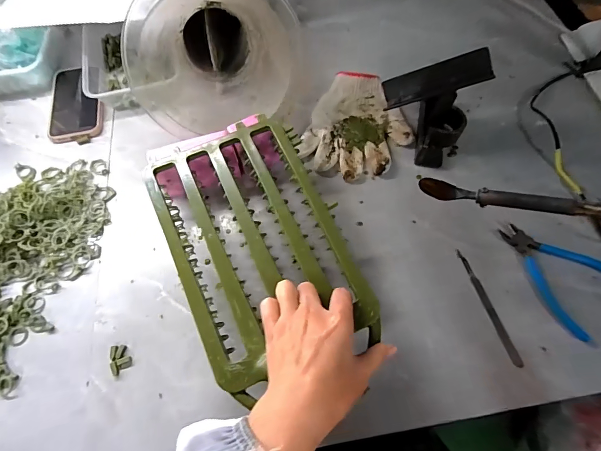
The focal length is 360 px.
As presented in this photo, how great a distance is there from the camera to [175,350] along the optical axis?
409 millimetres

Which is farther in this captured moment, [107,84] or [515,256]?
[107,84]

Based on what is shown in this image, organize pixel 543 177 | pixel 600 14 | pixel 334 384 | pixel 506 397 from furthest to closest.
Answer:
pixel 600 14 → pixel 543 177 → pixel 506 397 → pixel 334 384

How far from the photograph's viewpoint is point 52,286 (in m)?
0.448

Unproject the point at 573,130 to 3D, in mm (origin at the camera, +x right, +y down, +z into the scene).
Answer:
(412, -143, 535)

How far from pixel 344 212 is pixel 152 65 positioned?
1.039ft

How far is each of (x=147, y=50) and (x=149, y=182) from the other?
165 millimetres

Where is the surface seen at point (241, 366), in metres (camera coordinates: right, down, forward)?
(-0.057, 0.138, 0.347)

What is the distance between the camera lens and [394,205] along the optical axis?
48.0 cm

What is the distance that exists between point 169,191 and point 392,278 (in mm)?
309

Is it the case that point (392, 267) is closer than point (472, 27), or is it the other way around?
point (392, 267)

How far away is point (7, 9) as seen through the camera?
52.2 centimetres

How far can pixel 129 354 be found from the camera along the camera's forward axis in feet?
1.336

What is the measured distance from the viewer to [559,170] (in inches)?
20.00

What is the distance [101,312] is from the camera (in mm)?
434

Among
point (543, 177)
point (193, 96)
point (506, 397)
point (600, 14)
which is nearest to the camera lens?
point (506, 397)

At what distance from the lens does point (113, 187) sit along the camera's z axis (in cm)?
51.0

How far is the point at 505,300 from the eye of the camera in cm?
42.7

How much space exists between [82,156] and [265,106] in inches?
11.32

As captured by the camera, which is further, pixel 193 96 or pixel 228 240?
pixel 193 96

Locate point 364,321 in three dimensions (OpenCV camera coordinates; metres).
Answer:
(0.066, 0.098, 0.366)

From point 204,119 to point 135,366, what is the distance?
335 mm

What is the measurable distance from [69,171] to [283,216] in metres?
0.349
